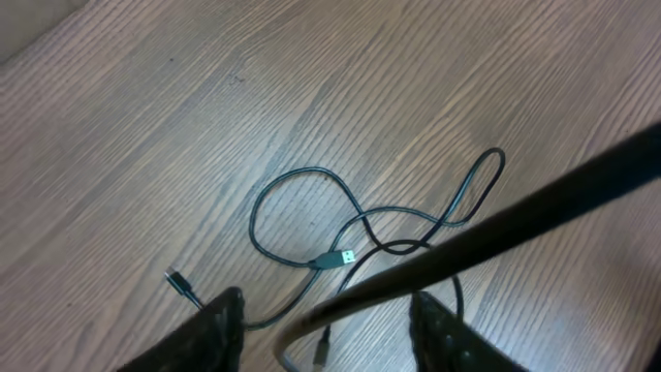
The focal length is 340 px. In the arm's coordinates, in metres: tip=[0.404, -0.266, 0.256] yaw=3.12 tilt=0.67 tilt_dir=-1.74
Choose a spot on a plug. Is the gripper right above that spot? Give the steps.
Plug: at (336, 256)
Going straight down, the gripper lands at: (299, 269)
Gap right in the image ≈ 0.037 m
Gap up in the image ≈ 0.014 m
Image right, in the arm's axes = (cos(yaw), sin(yaw)) = (cos(3.12), sin(3.12)) = (-1.000, 0.022)
Image up, in the arm's axes = (-sin(yaw), cos(yaw)) = (-0.022, -1.000)
Move = gap right × image right + gap up × image up = 0.037 × (-1.000, 0.022) + 0.014 × (-0.022, -1.000) = (-0.037, -0.013) m
Goal = tip + move = (0.404, -0.266) + (-0.037, -0.013) = (0.367, -0.279) m
Length of the move = √((-0.037)² + (-0.013)²) = 0.039 m
Lined up (within 0.02 m)? 0.039 ≥ 0.02, so no
